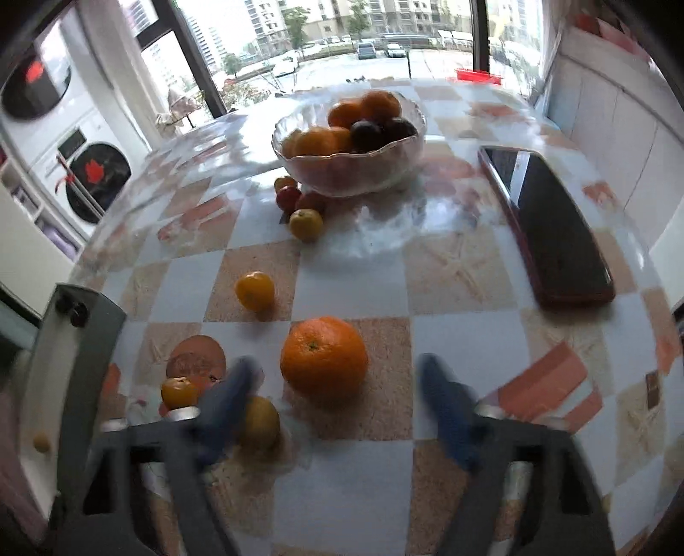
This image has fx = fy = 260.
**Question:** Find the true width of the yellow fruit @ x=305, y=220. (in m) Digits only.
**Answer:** 0.02

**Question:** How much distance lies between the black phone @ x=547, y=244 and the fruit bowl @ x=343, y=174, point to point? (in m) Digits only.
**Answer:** 0.15

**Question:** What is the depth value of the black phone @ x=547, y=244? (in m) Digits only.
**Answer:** 0.13

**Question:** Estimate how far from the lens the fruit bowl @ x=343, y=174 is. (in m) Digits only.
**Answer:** 0.17

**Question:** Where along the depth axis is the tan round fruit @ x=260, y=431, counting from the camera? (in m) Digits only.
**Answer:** 0.10

